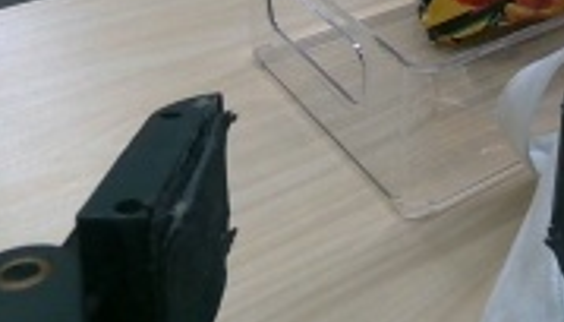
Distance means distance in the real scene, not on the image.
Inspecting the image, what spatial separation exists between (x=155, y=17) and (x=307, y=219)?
0.20 m

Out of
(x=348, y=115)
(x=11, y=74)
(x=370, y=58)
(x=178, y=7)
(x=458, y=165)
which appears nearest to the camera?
(x=370, y=58)

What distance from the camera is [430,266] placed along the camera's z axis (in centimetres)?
27.3

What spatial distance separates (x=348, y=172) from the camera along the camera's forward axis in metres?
0.32

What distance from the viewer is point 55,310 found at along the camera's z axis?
0.211 ft

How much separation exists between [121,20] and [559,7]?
25.8 centimetres

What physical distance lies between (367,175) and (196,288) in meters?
0.23

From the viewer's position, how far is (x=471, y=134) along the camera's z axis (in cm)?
27.5

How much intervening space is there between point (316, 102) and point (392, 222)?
0.258 feet

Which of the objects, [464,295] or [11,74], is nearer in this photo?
[464,295]

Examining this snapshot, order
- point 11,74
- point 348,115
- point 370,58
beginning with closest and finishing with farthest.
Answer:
1. point 370,58
2. point 348,115
3. point 11,74

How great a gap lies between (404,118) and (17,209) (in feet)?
0.57

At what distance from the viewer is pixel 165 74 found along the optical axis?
0.38 metres

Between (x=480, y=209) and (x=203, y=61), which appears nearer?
(x=480, y=209)

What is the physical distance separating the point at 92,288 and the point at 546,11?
0.33 m

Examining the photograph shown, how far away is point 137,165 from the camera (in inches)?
3.21

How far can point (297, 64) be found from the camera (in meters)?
0.36

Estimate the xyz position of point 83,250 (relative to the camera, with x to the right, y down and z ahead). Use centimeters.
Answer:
(-2.0, 0.9, 7.3)

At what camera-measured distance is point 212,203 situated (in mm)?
89

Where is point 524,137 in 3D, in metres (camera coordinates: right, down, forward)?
(0.086, -0.008, 0.236)

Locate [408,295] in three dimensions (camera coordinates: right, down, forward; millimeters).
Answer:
(49, 51, 264)

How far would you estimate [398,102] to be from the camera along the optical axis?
254mm

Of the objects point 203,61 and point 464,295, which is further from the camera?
point 203,61
